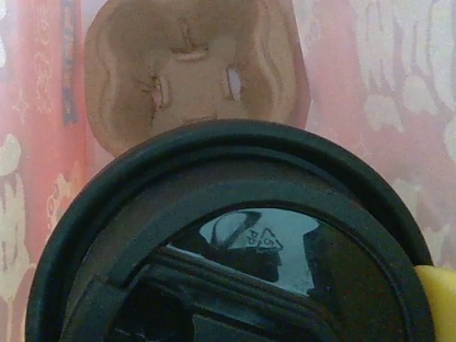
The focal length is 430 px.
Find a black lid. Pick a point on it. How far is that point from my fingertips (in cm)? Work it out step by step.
Where the fingertips would meet: at (190, 286), depth ~ 9.3 cm
Black lid: at (239, 255), depth ~ 8.1 cm
Ahead = object depth - fingertip depth = 8.1 - 9.3 = -1.2 cm
Right of the fingertips ~ 0.9 cm
Down from the fingertips ~ -1.0 cm
Straight-line distance = sqrt(ahead**2 + right**2 + down**2) = sqrt((-1.2)**2 + 0.9**2 + (-1.0)**2) = 1.8 cm
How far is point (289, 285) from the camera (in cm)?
8.2
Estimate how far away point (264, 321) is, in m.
0.08
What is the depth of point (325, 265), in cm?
8.2
